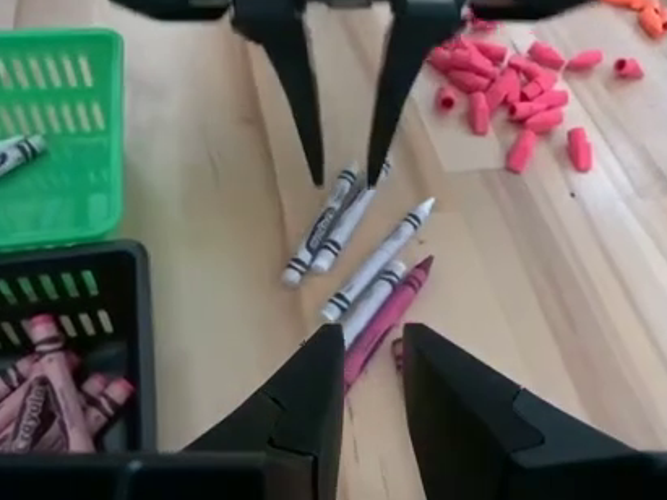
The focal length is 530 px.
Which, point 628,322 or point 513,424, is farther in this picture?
point 628,322

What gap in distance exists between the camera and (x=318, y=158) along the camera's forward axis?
0.780ft

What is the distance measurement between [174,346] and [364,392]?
0.08 metres

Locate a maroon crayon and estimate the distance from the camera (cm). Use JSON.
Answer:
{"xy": [383, 317], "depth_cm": 23.3}

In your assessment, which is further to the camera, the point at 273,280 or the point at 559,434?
the point at 273,280

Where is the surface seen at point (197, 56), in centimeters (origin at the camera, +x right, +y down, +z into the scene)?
(-8.3, -11.8, 31.9)

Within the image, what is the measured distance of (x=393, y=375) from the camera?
22.4cm

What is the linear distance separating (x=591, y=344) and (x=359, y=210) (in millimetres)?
126

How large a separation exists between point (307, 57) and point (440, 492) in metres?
0.18

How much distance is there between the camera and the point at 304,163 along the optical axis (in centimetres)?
28.3

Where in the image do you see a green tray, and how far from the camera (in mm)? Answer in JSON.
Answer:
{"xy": [55, 135], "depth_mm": 264}

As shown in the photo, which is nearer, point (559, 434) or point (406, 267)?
point (559, 434)

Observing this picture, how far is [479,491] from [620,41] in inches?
16.46

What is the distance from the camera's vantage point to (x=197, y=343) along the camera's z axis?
0.22 meters

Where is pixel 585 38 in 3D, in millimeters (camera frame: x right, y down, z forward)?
(184, -155, 385)

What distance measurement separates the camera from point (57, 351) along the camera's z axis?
18.7cm

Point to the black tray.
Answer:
[129, 330]

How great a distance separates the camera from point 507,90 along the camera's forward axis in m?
0.32

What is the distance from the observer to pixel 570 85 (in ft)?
1.15

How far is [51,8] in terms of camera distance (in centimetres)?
32.6
